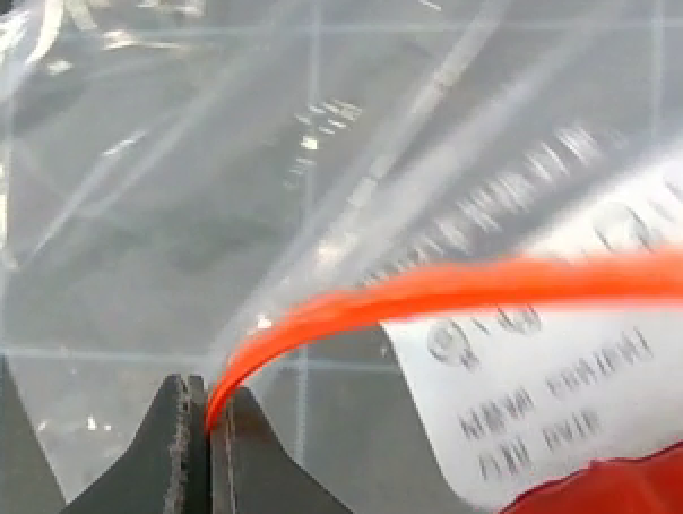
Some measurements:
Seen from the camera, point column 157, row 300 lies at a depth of 0.286m.
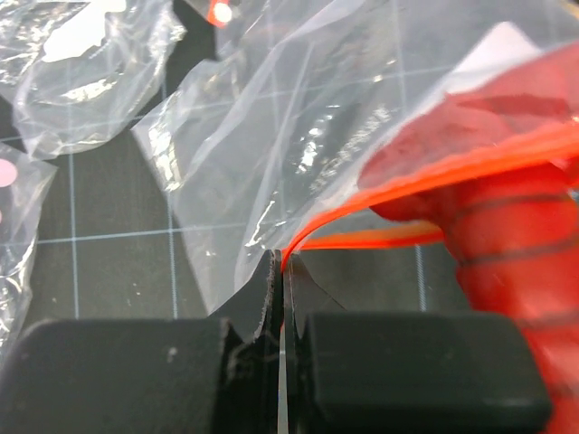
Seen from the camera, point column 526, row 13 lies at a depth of 0.262m.
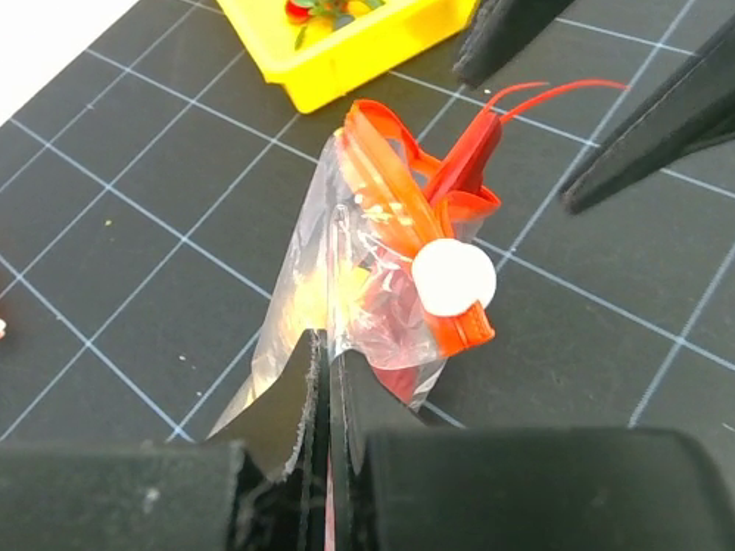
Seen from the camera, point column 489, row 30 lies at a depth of 0.130m.
